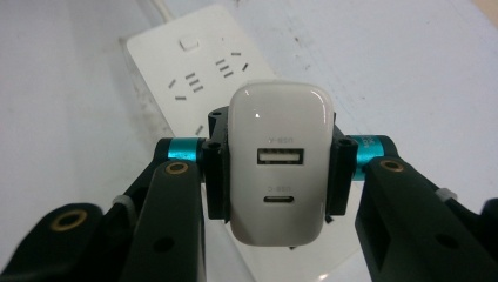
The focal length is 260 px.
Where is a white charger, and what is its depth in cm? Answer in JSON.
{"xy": [281, 112], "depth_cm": 8.6}
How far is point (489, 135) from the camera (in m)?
0.216
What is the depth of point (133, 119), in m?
0.203
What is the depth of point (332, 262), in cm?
15.0
